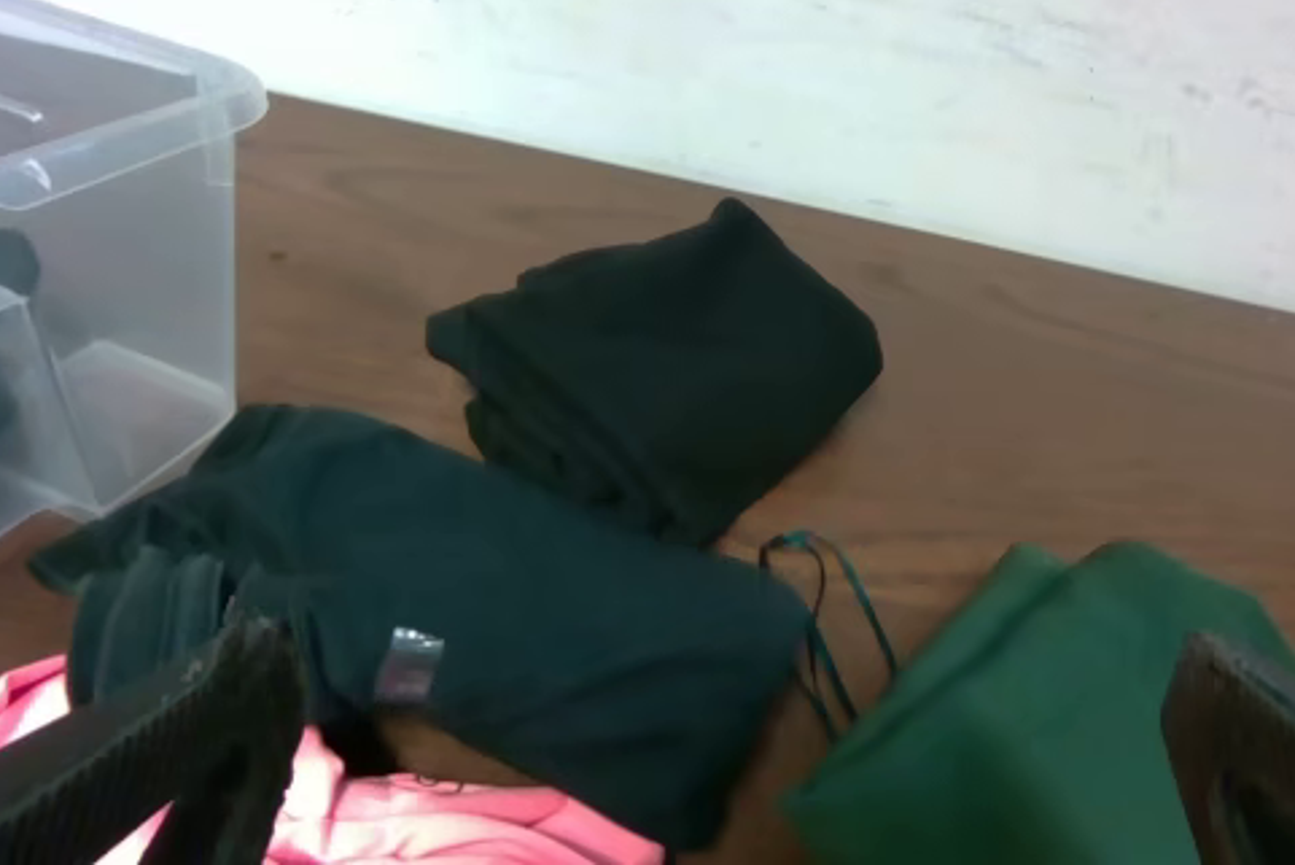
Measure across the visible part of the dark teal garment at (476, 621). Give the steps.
Physical size ≈ 20.8 cm
Edges: (101, 523), (773, 699)
Size in the image = √((773 − 101)² + (699 − 523)²) = 695 px
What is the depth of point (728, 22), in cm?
56.5
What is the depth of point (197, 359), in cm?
31.1
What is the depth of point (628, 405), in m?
0.316
